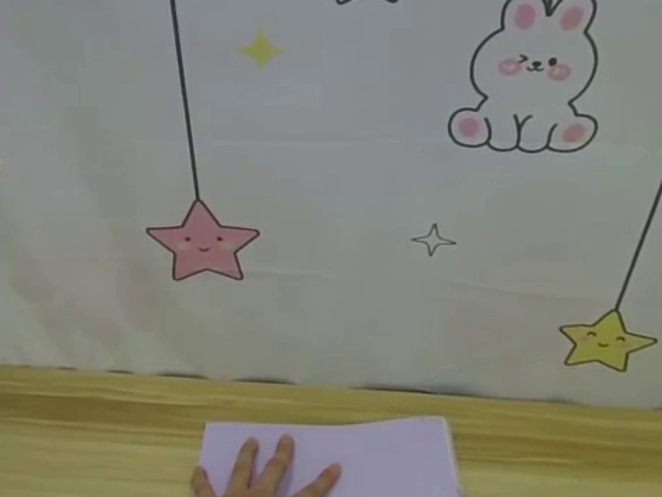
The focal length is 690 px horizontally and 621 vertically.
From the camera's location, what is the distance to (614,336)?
0.692 meters

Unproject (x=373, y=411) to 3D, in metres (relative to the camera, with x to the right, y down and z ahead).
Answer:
(0.044, 0.191, 0.719)

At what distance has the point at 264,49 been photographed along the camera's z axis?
532 millimetres

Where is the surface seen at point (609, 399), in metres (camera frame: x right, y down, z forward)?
(0.293, 0.179, 0.739)

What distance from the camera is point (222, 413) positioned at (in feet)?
2.333

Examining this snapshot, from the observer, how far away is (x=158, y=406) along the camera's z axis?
0.716 m

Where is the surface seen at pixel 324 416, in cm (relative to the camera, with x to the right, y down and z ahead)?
(-0.8, 19.5, 71.0)

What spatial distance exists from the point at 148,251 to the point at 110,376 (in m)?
0.203

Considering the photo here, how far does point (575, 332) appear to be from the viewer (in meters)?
0.698

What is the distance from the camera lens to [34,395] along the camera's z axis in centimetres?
71.8

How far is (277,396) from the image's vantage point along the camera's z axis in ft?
2.437

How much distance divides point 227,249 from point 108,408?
0.243 m

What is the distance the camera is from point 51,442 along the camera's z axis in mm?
666

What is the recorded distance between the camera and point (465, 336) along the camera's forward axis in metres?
0.718

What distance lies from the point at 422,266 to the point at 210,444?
0.285m
